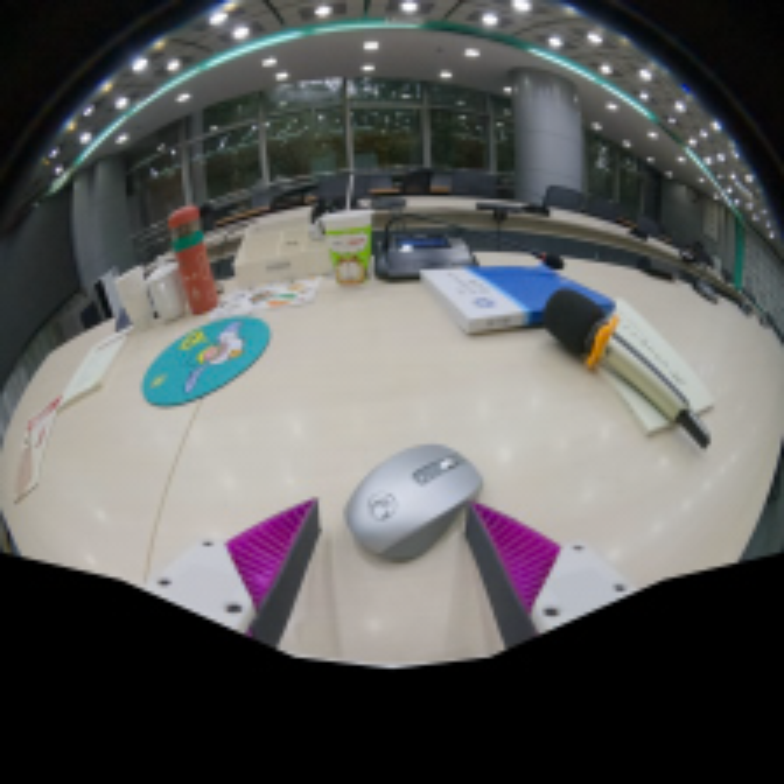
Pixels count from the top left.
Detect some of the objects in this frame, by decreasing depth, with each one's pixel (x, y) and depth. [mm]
- black electronic device: [498, 211]; 1455 mm
- beige box: [264, 257]; 582 mm
- black electronic device: [400, 257]; 547 mm
- white mug: [166, 292]; 458 mm
- green snack cup: [348, 236]; 446 mm
- blue and white book: [495, 295]; 418 mm
- red bottle: [187, 236]; 412 mm
- teal round mouse pad: [201, 362]; 366 mm
- microphone: [575, 320]; 305 mm
- silver computer mouse: [400, 509]; 175 mm

